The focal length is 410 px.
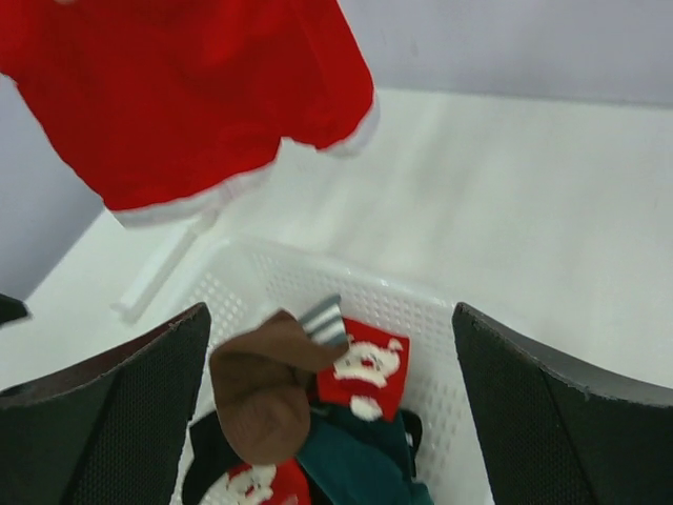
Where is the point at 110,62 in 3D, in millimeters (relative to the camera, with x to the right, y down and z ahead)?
(-153, -131, 278)

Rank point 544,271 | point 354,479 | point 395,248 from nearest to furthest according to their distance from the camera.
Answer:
point 354,479 < point 544,271 < point 395,248

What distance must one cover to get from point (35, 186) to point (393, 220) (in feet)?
1.945

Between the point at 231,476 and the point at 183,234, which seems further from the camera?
the point at 183,234

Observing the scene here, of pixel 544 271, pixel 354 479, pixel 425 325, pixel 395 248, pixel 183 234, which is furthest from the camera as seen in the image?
pixel 183 234

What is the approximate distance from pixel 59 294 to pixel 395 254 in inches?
20.37

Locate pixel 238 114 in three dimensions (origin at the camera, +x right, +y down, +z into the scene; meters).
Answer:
(-0.084, -0.121, 0.356)

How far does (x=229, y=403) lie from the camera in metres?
0.377

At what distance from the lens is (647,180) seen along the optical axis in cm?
47.5

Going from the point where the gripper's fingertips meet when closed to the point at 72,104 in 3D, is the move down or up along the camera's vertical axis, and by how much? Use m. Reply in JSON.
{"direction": "up", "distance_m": 0.121}

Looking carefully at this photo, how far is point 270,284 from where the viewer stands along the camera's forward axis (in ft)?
1.566

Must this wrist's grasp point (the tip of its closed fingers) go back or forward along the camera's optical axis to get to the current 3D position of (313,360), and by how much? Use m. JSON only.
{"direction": "forward", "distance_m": 0.216}

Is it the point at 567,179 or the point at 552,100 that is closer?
the point at 567,179

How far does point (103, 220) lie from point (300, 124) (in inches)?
19.39

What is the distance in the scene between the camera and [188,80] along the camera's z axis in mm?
317

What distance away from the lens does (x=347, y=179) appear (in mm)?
602

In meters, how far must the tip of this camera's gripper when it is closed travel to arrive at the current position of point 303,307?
0.329

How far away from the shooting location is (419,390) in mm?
409

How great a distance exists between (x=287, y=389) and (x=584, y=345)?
28.8 cm

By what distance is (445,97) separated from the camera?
25.49 inches

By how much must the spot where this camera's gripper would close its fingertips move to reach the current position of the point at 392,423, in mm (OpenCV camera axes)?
(52, 126, 204)

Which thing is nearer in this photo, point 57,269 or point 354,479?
point 354,479

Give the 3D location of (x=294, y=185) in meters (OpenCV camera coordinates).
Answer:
(-0.060, -0.103, 0.623)

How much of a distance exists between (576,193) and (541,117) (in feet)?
0.474

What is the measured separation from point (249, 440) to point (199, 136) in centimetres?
25.8

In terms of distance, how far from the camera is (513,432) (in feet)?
0.319

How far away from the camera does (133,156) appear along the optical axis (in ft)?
1.047
